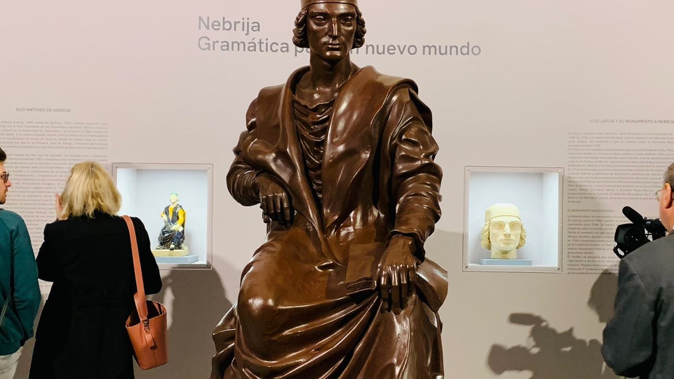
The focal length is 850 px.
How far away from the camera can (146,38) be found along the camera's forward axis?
5.25m

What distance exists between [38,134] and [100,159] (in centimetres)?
39

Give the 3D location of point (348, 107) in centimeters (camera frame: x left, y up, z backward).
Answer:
(-5, 31, -323)

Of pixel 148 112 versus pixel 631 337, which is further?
pixel 148 112

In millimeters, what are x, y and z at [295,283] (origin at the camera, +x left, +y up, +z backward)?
(142, -327, -2938)

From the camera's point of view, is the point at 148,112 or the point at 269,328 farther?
the point at 148,112

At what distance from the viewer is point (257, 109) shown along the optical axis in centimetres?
346

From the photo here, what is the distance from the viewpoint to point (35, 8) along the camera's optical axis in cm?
521

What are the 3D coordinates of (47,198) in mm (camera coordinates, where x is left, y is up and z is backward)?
(1759, -53, -5222)

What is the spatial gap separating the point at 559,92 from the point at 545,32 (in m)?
0.38

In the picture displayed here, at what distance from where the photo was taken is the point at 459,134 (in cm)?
520

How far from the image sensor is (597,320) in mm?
5178

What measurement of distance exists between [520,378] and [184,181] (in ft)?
7.95

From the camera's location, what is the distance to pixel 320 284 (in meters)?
2.98

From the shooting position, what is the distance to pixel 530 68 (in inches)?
205

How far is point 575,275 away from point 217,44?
2.63 m

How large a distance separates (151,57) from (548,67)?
245 cm

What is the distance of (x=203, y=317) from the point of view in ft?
17.2

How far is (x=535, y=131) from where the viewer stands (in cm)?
520

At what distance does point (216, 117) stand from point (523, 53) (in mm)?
1935

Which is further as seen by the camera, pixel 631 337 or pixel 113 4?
pixel 113 4
